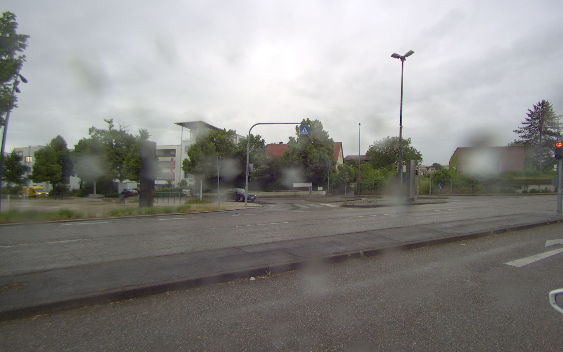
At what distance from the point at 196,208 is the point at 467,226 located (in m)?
11.6

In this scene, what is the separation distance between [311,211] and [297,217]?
2.59 m

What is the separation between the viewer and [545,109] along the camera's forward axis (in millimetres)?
64087

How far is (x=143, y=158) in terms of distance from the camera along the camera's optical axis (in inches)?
875

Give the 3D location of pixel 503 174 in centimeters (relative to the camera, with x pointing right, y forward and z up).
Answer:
(3025, 3974, 52)

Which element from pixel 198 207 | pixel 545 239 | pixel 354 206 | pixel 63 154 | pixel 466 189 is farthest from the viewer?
pixel 63 154

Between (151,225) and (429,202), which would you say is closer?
(151,225)

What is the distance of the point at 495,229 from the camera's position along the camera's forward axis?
27.7ft

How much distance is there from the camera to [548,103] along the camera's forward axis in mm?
63094

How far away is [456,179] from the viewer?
4073 centimetres

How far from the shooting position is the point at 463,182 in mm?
39471

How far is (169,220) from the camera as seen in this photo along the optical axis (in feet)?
33.1

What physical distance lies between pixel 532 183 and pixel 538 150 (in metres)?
36.9

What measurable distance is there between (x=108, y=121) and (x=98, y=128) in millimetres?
2325

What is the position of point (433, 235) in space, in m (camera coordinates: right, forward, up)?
(3.70, 7.14, -1.36)

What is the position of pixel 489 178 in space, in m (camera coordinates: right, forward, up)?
(26.98, 37.79, -0.01)

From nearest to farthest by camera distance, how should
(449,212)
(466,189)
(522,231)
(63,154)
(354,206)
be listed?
1. (522,231)
2. (449,212)
3. (354,206)
4. (466,189)
5. (63,154)

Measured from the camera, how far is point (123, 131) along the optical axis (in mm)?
58419

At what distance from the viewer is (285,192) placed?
1836 inches

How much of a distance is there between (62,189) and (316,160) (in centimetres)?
6471

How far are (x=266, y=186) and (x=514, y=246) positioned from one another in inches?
1650

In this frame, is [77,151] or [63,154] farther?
[63,154]

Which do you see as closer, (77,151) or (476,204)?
(476,204)
